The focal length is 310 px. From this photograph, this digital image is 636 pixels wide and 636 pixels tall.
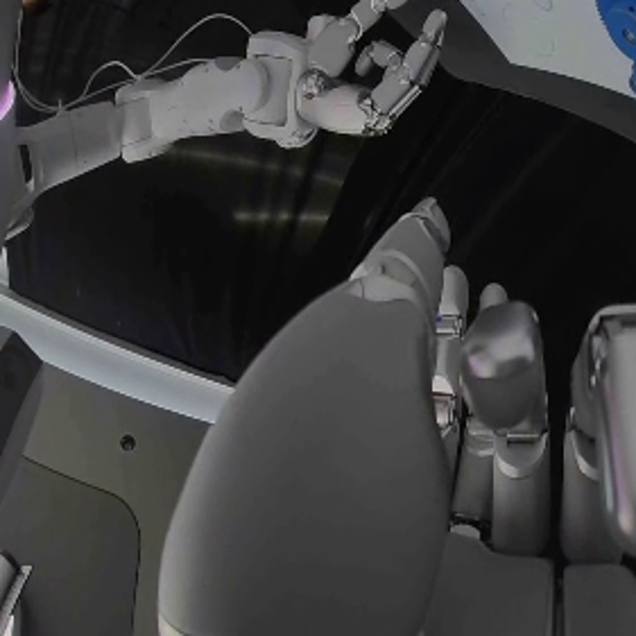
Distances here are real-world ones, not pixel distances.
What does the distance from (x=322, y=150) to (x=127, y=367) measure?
1154mm

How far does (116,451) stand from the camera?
1.12 m

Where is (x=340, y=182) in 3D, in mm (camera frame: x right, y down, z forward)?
(49, -276, 759)

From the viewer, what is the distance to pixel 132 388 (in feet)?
4.09

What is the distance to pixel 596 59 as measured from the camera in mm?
148

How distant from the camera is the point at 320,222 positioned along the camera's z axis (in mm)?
838

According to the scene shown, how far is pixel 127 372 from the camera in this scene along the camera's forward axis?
4.203ft

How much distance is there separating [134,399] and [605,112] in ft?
5.14

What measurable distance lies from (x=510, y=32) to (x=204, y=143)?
27.86 inches

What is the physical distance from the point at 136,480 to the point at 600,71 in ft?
4.93

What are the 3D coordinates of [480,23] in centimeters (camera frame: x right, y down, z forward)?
(16.8, -28.1, 26.4)

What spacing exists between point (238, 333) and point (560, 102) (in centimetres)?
109.8

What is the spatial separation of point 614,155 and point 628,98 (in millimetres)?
113

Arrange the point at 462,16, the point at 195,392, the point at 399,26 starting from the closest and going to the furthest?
the point at 462,16 < the point at 399,26 < the point at 195,392

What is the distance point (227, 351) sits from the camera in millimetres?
1230

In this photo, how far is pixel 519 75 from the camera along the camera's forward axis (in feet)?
1.01

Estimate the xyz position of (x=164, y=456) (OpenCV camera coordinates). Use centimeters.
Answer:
(-64.2, 42.5, 114.6)

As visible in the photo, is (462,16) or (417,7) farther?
(417,7)

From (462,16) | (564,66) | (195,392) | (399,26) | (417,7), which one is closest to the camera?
(564,66)

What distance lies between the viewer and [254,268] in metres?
0.96

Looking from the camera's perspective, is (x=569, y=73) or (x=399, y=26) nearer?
(x=569, y=73)

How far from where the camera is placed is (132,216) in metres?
0.89
